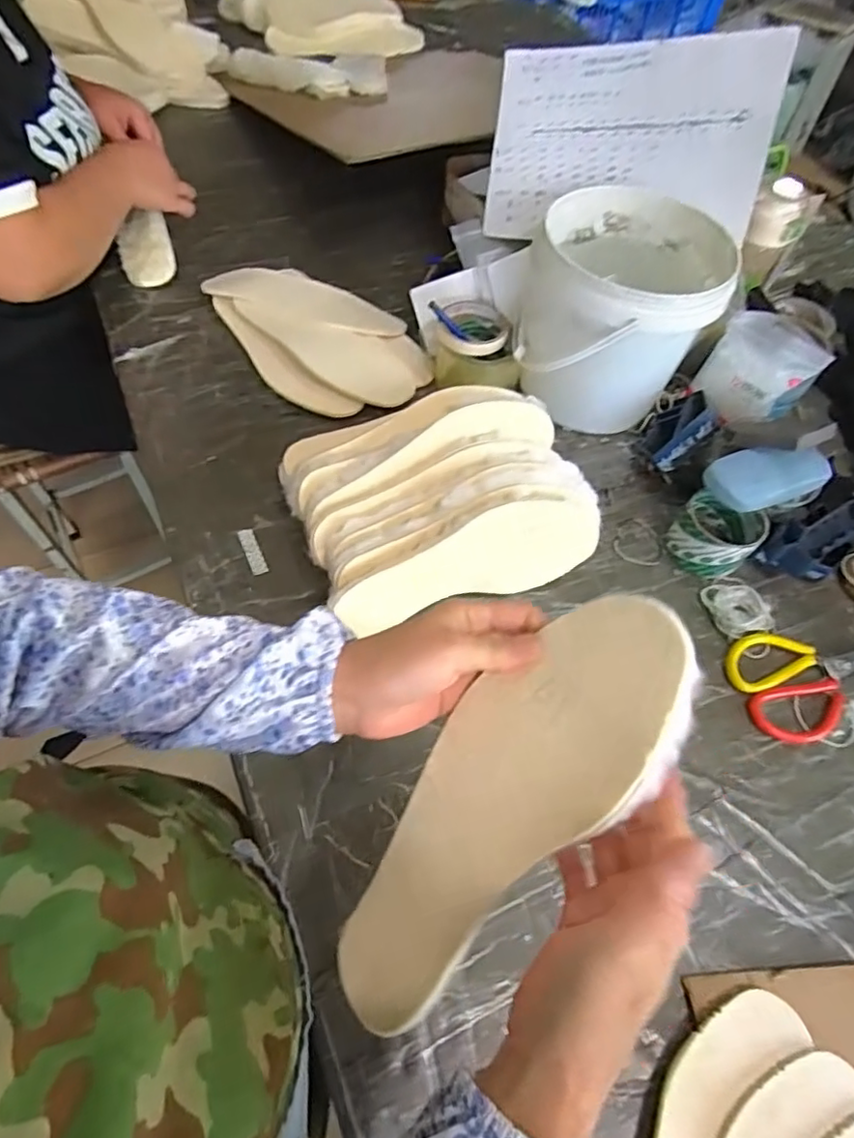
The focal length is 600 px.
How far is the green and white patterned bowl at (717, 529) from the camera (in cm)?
64.1
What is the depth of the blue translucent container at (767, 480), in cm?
63.0
